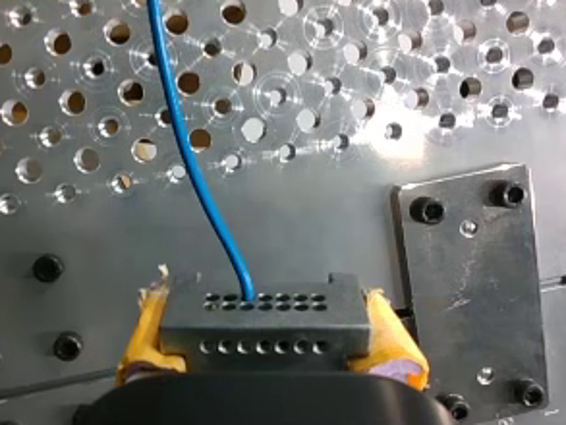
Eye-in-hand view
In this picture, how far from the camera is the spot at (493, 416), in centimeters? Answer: That's 24 cm.
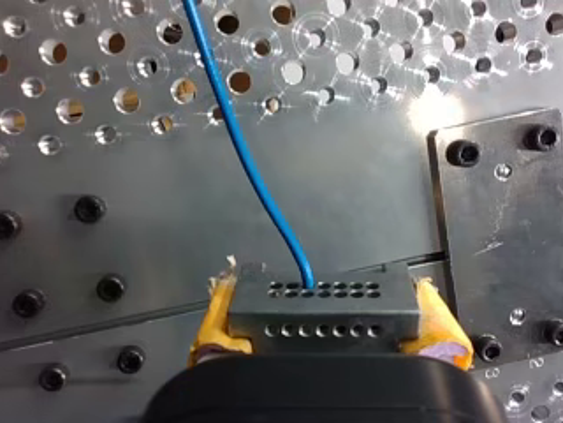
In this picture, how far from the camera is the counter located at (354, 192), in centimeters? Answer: That's 20 cm.
